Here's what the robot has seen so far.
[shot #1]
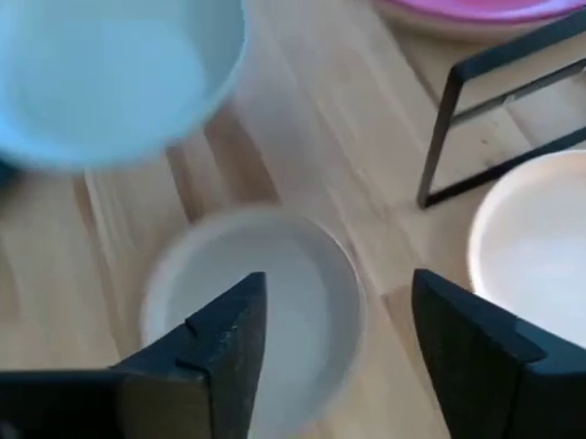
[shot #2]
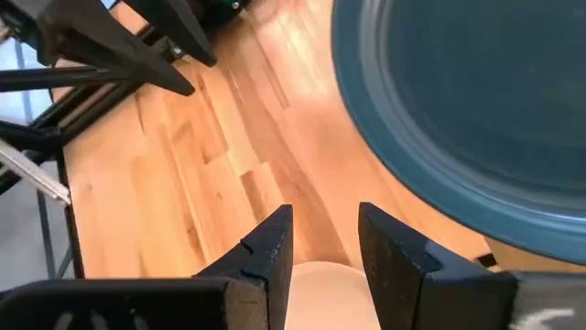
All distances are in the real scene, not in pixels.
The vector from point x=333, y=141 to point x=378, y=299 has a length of 266 mm.
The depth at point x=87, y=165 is 504 mm.
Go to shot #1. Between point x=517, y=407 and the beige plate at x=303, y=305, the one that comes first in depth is point x=517, y=407.
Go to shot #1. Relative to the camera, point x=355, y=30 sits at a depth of 411 mm.
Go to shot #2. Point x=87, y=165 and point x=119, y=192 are 99 mm apart.
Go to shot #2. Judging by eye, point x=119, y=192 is 465 mm from the camera.
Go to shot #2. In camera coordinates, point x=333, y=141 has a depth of 342 mm.
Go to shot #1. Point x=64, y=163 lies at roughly 246 mm from the camera.
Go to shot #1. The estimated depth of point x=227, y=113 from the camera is 408 mm.
